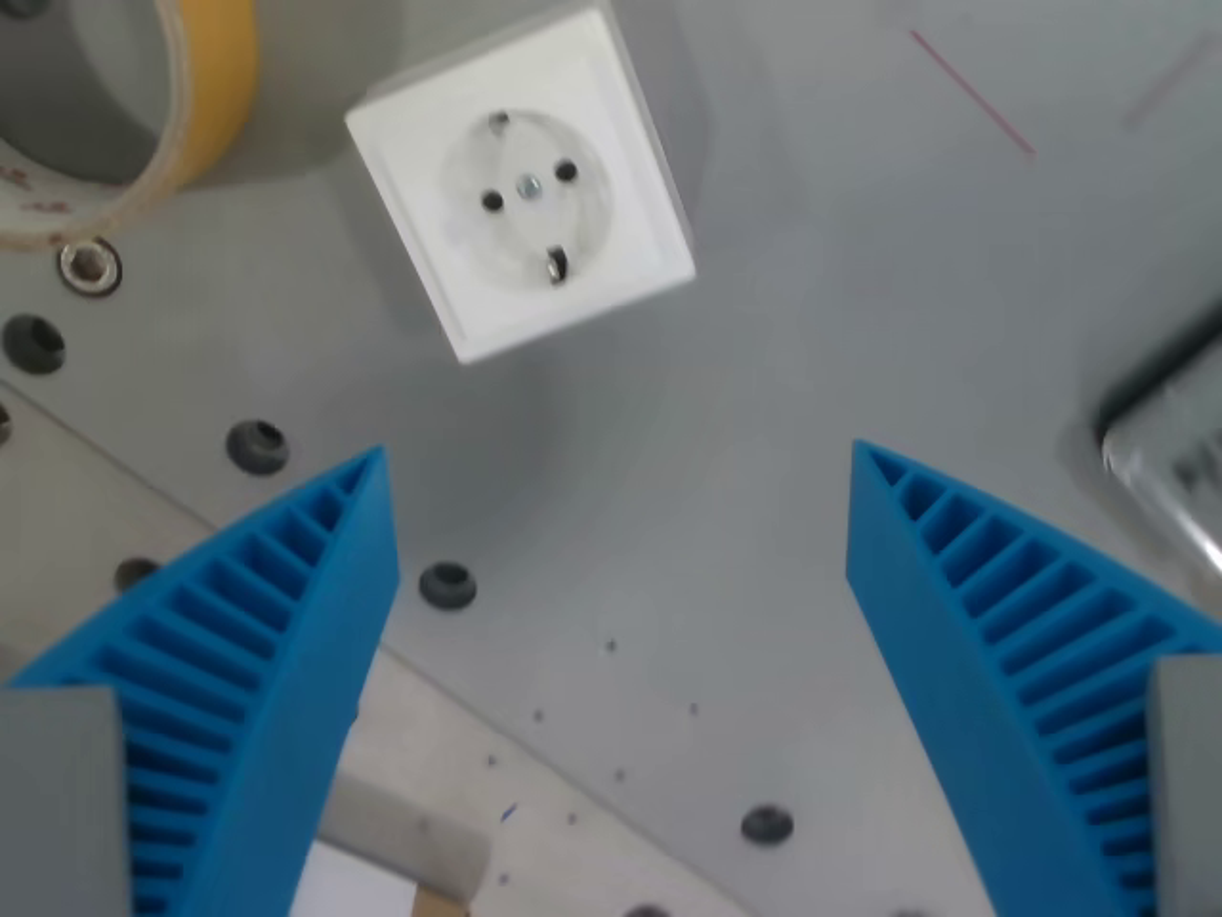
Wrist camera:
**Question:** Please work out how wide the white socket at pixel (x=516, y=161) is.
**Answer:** 6.2 centimetres.

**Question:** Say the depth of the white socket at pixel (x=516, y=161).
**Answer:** 27.2 centimetres.

